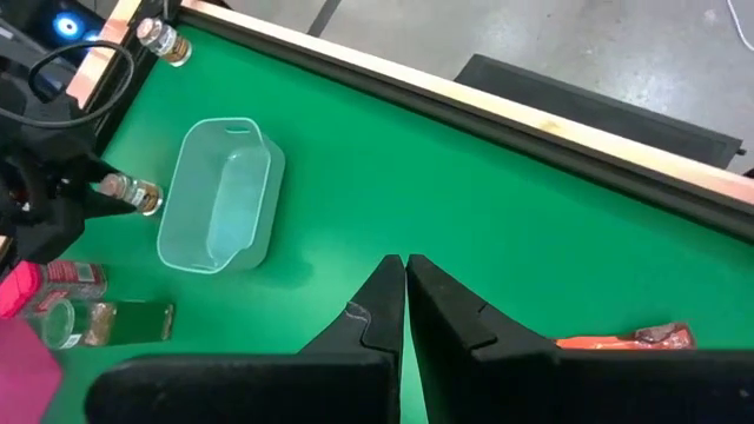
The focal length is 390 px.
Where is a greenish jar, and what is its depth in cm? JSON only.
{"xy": [83, 323], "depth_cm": 34.6}
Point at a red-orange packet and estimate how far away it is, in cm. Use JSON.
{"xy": [668, 336], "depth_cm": 24.9}
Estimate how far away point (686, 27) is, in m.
1.083
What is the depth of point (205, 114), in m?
0.497
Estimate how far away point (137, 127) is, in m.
0.549
